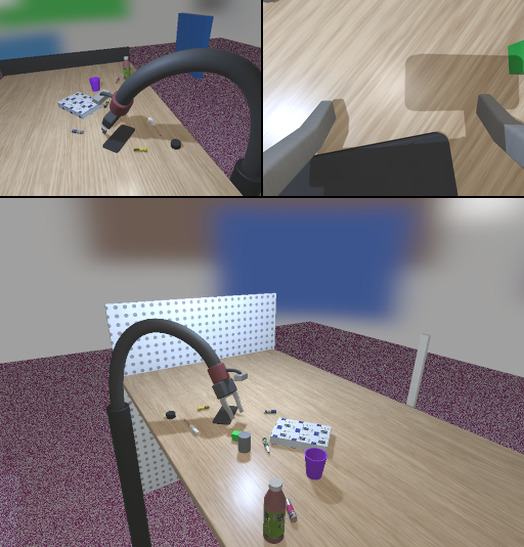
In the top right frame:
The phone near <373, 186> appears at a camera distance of 16 centimetres.
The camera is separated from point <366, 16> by 17 centimetres.
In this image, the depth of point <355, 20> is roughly 17 centimetres.
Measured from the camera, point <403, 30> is 17 centimetres away.
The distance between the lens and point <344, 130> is 16 centimetres.
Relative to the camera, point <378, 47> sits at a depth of 17 centimetres.
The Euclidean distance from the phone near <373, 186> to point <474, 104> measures 11 centimetres.
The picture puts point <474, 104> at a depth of 18 centimetres.
